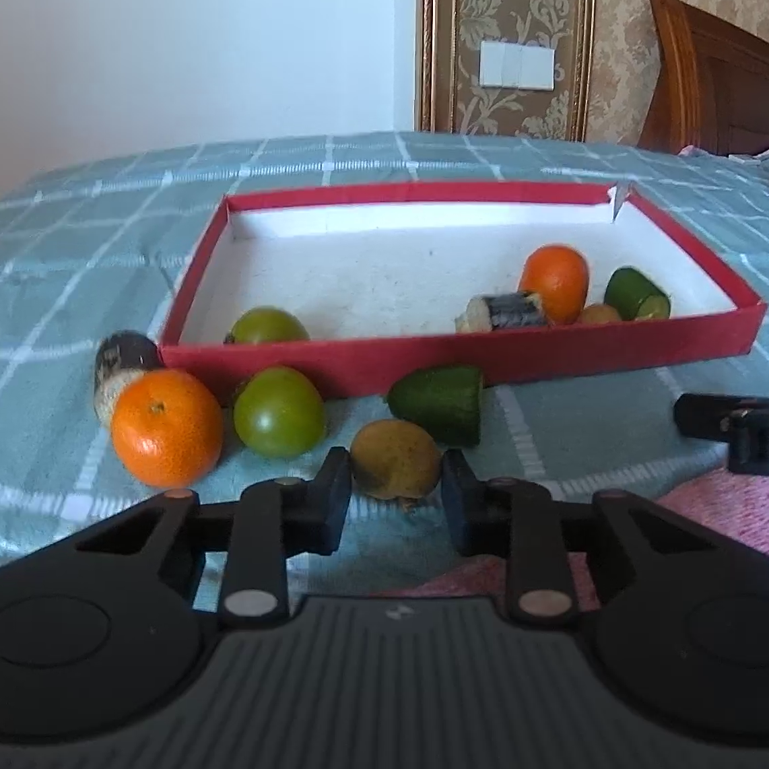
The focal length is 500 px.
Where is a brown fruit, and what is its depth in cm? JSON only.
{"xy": [396, 467], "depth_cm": 14.3}
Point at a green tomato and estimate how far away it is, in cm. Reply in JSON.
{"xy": [279, 411], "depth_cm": 16.7}
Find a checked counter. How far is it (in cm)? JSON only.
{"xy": [9, 289], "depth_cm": 28.4}
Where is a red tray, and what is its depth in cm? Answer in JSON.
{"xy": [547, 364], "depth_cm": 21.0}
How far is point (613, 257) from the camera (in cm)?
32.5
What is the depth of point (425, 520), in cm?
15.7
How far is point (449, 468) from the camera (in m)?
0.128
